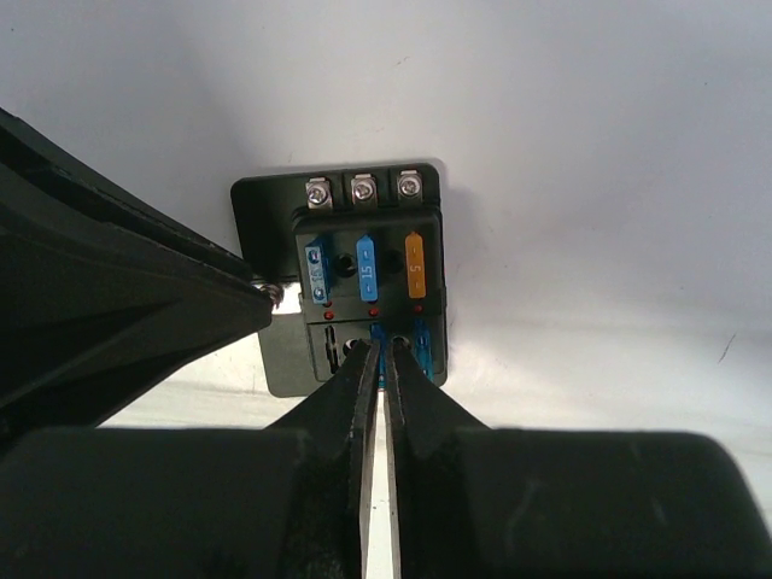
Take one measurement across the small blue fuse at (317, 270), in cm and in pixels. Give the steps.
True size: about 2.0 cm
Edge pixels: (313, 242), (322, 304)
Size in pixels = sqrt((322 - 313)^2 + (304 - 242)^2) = 63 px
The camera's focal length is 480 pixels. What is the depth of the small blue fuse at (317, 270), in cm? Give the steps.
Depth = focal length * true size / size in pixels = 480 * 2.0 / 63 = 15.2 cm
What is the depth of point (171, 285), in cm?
11.9
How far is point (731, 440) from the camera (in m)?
0.201
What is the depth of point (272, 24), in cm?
14.4
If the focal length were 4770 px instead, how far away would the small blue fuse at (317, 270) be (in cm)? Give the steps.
Depth = focal length * true size / size in pixels = 4770 * 2.0 / 63 = 151.4 cm
